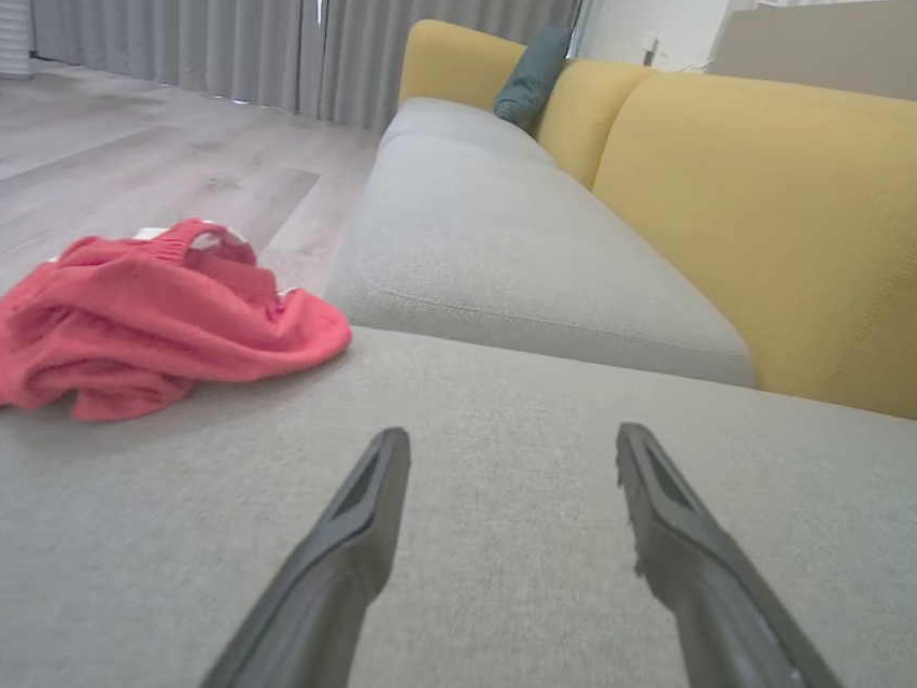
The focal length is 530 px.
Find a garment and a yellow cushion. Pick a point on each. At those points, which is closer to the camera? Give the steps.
Garment: at (144, 316), depth ~ 24.5 cm
Yellow cushion: at (880, 224), depth ~ 60.1 cm
Compare the depths: 24.5 < 60.1
Closer: garment
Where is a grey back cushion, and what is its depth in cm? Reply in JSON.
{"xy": [522, 100], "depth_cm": 215.6}
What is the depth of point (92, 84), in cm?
257.3
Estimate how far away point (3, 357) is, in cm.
24.2
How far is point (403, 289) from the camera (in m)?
0.577
